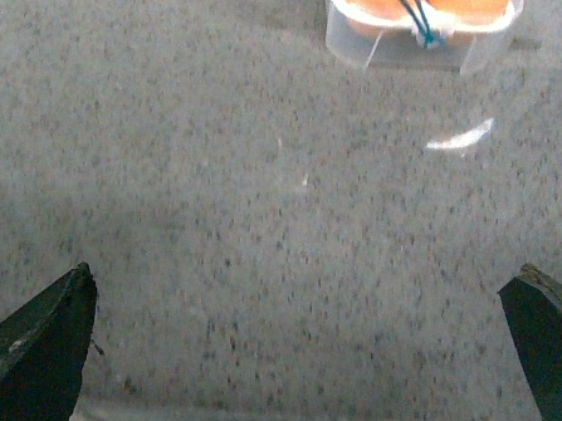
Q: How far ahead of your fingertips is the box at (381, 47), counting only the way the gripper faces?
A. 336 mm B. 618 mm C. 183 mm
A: C
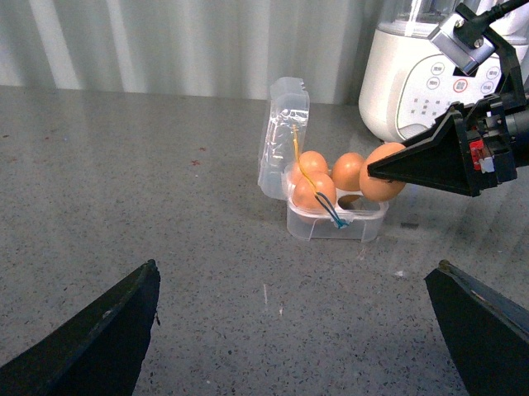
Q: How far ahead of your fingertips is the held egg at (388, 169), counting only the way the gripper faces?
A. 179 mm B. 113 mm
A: A
